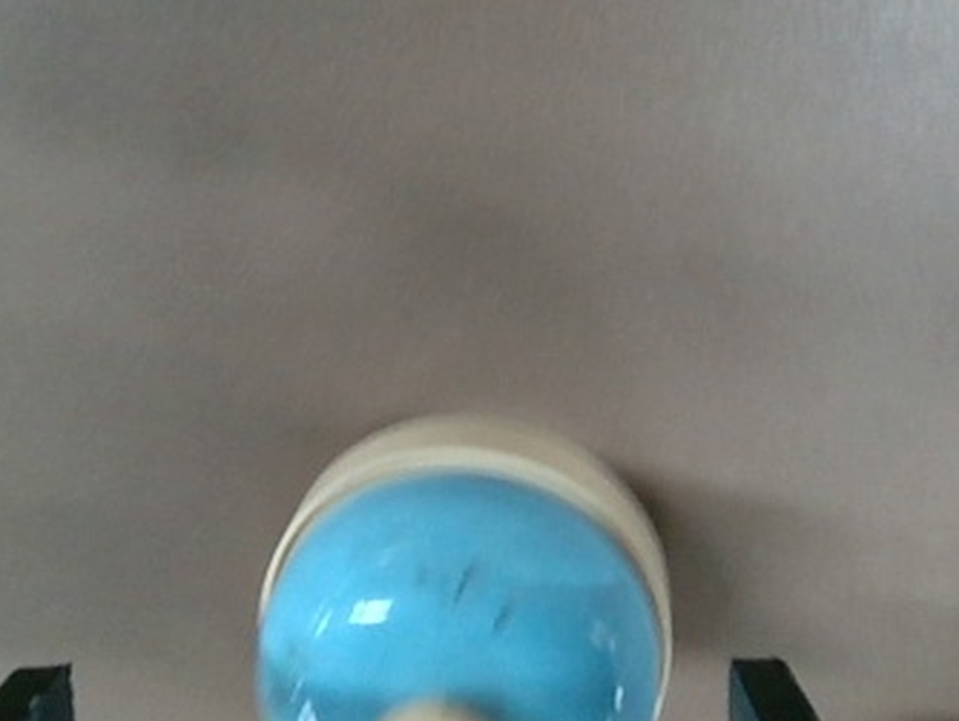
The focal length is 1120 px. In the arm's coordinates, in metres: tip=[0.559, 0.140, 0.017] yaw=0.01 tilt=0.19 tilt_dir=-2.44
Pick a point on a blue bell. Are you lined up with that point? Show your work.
Blue bell: at (466, 664)
Going straight down, the gripper lands at: (401, 682)
Offset right in the image ~ 0.012 m
Offset up in the image ~ 0.016 m
Image right, in the arm's axes = (cos(yaw), sin(yaw)) = (cos(0.01), sin(0.01)) = (1.000, 0.010)
Image up, in the arm's axes = (-sin(yaw), cos(yaw)) = (-0.010, 1.000)
Move = offset right * image right + offset up * image up = 0.012 * (1.000, 0.010) + 0.016 * (-0.010, 1.000) = (0.012, 0.016) m
New position = tip + move = (0.559, 0.140) + (0.012, 0.016) = (0.571, 0.156) m
Length of the move = sqrt(0.012**2 + 0.016**2) = 0.02000 m
Lined up (within 0.02 m)? 0.02000 >= 0.02, so no
